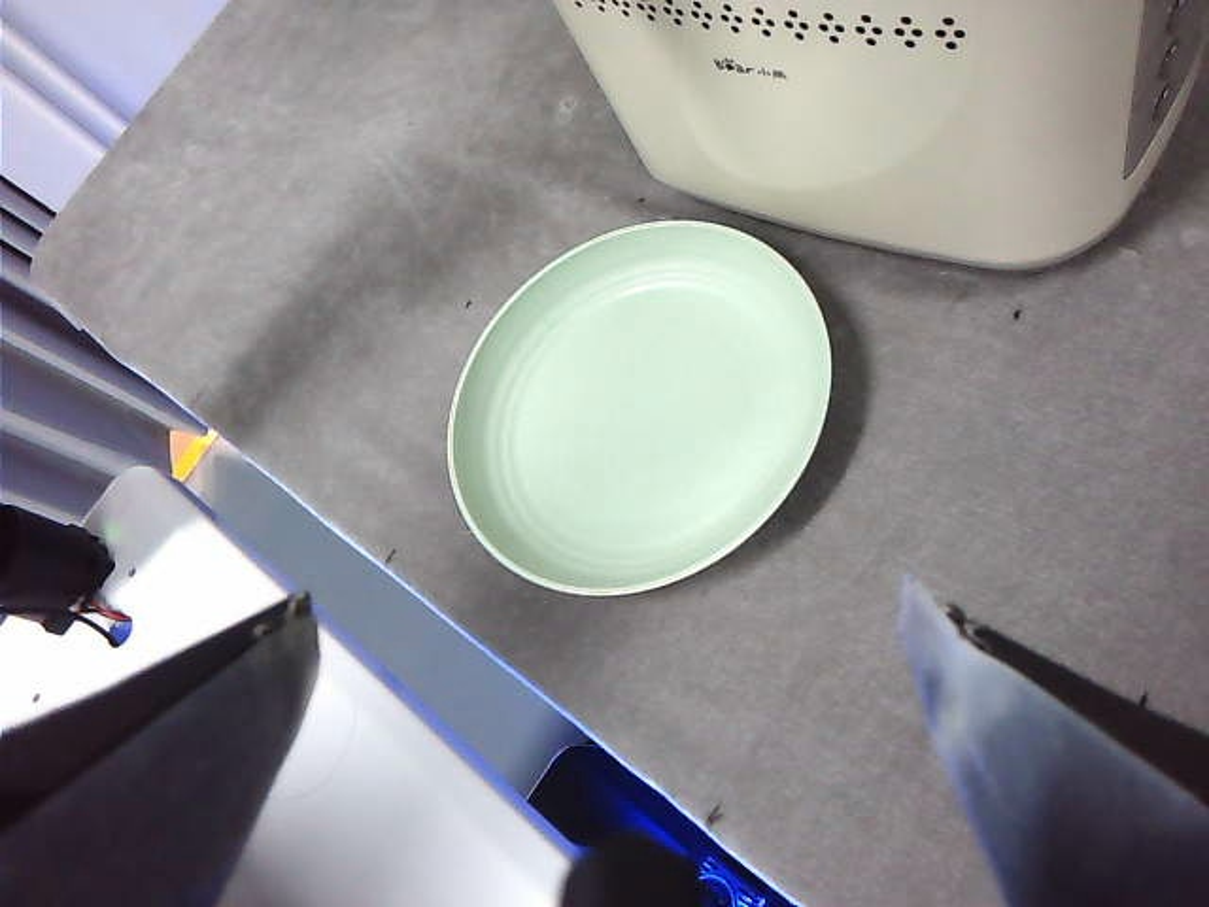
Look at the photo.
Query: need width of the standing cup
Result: I can't see the standing cup here.
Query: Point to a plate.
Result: (643, 403)
